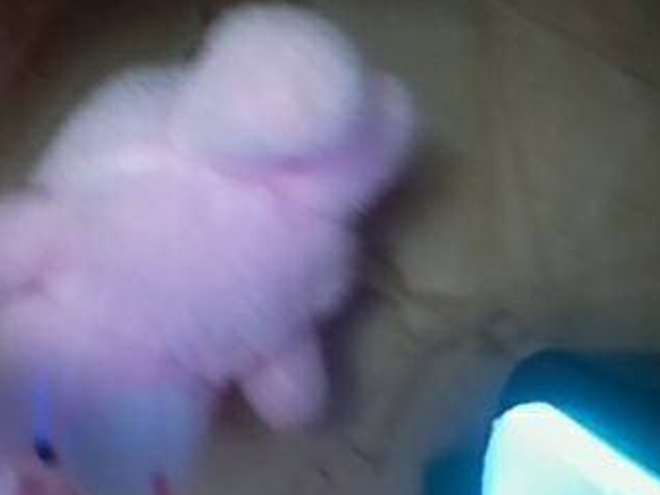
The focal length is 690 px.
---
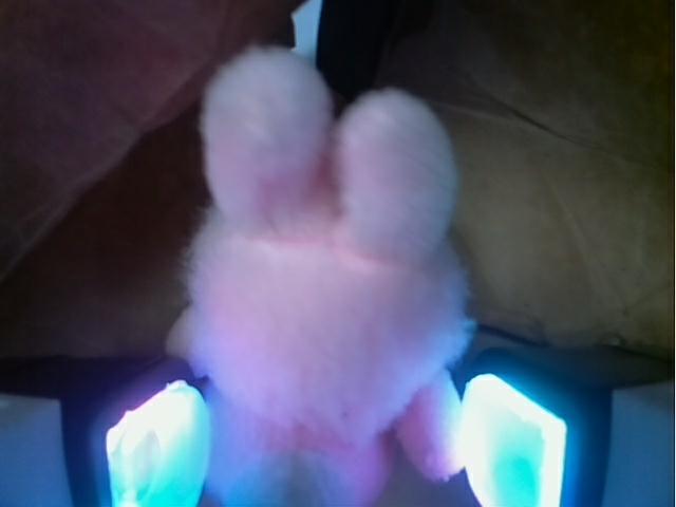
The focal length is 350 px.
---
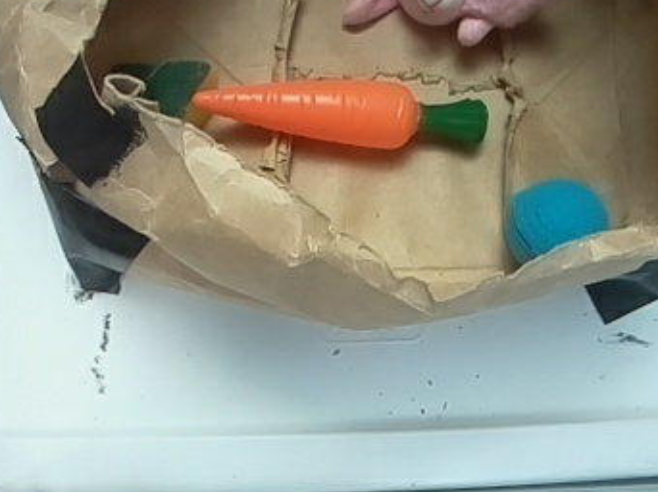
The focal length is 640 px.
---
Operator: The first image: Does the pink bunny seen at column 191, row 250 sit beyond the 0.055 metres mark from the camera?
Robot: Yes
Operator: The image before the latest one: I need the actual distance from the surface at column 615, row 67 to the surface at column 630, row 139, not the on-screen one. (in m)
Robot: About 0.018 metres
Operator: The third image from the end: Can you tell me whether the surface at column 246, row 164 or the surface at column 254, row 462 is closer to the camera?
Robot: The surface at column 246, row 164
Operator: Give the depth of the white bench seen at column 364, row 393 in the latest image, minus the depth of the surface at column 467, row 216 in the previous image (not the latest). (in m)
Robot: 0.193 metres
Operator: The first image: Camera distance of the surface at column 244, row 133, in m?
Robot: About 0.068 metres
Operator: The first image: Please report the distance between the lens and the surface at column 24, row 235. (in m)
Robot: About 0.081 metres
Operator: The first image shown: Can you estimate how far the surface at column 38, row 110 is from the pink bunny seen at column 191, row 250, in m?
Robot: About 0.054 metres
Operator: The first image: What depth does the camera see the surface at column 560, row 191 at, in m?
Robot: About 0.119 metres
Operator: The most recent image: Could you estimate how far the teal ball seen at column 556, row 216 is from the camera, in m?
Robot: About 0.257 metres
